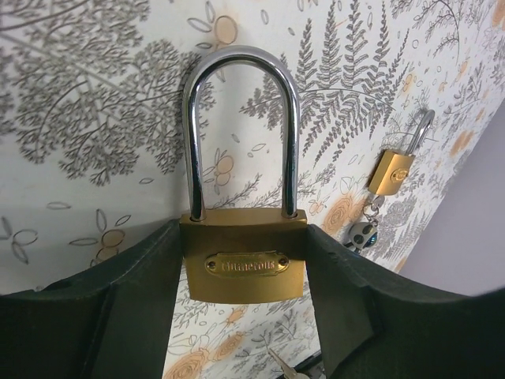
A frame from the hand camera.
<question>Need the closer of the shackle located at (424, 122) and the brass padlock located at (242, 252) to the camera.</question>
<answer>the brass padlock</answer>
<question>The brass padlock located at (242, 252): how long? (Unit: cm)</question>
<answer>11.3 cm</answer>
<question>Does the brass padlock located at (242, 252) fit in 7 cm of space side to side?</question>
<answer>yes</answer>
